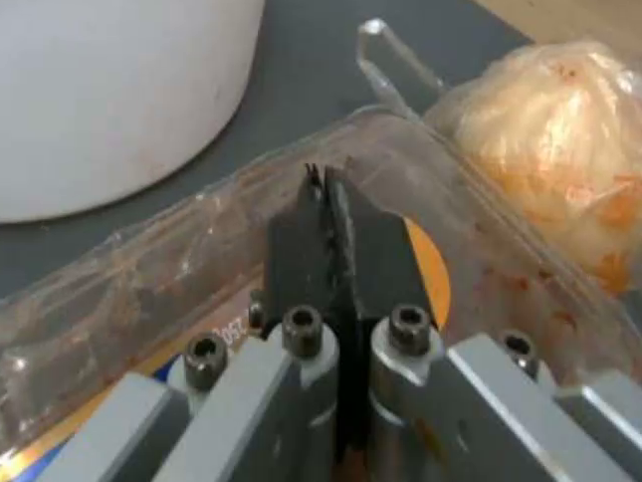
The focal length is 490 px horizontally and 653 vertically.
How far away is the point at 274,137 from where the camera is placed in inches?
8.52

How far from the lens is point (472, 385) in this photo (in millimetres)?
78

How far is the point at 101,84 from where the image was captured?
0.487 feet

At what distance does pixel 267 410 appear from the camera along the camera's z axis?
0.241ft

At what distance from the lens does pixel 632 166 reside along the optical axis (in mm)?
166

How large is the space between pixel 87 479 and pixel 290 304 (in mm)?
49

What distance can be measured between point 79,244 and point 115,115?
38 millimetres

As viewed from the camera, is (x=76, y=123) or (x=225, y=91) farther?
(x=225, y=91)

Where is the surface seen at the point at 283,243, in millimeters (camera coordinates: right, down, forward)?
(-9, 0, 119)

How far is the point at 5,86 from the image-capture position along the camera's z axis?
0.437 feet

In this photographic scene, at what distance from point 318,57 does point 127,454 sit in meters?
0.21

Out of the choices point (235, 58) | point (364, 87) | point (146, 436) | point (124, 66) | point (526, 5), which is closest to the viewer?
point (146, 436)

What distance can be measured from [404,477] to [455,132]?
0.12 metres

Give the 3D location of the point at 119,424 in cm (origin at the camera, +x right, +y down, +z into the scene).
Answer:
(-3.0, 2.1, 7.2)

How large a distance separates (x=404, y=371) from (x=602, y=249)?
0.12m

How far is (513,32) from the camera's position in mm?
299

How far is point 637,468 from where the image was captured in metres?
0.07

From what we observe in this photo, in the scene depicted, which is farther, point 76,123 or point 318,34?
point 318,34

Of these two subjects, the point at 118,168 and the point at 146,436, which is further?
the point at 118,168

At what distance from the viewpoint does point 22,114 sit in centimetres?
14.1

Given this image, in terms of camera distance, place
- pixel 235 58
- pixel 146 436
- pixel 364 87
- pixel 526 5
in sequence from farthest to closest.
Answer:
pixel 526 5, pixel 364 87, pixel 235 58, pixel 146 436

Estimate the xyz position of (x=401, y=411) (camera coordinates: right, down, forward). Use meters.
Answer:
(0.015, 0.024, 0.094)

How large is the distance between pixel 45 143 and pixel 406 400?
0.13 m
